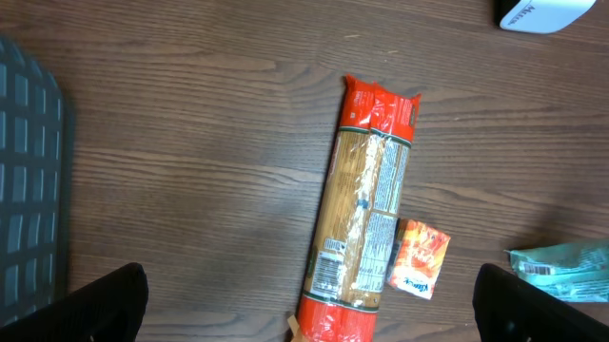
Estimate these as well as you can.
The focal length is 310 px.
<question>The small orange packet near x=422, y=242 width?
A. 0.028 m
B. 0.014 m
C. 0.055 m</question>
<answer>C</answer>
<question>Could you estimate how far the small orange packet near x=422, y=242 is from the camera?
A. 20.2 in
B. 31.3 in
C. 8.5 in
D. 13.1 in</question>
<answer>D</answer>
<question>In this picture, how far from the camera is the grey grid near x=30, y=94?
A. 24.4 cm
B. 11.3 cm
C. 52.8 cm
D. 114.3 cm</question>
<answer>A</answer>
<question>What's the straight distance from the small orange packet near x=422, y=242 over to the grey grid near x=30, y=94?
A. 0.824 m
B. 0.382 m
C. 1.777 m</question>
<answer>B</answer>
